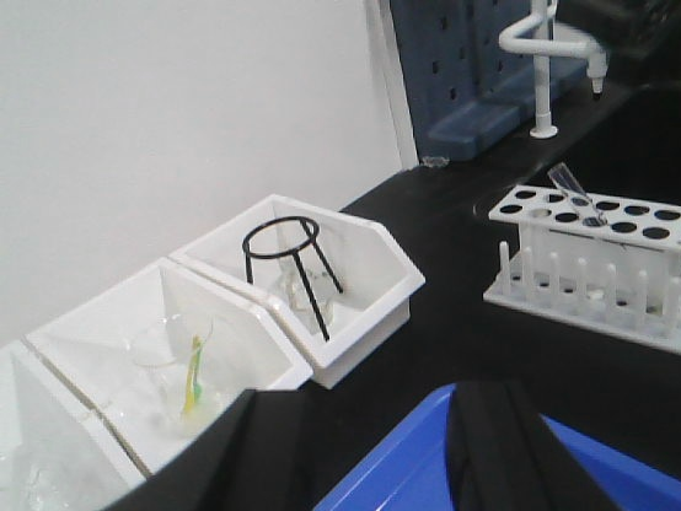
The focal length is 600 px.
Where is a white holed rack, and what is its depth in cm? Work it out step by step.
Position in the image: (610, 279)
Endpoints: (595, 330), (618, 197)
Span in the image = √((618 - 595)² + (330 - 197)²) = 135 px
True span ≈ 13.6 cm
Distance = focal length · true span / span in the image = 600 · 13.6 / 135 = 60.4 cm
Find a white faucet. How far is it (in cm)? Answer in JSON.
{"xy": [539, 21], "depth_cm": 89.5}
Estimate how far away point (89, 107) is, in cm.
63.6
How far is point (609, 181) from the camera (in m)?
1.089
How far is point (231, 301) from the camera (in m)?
0.568
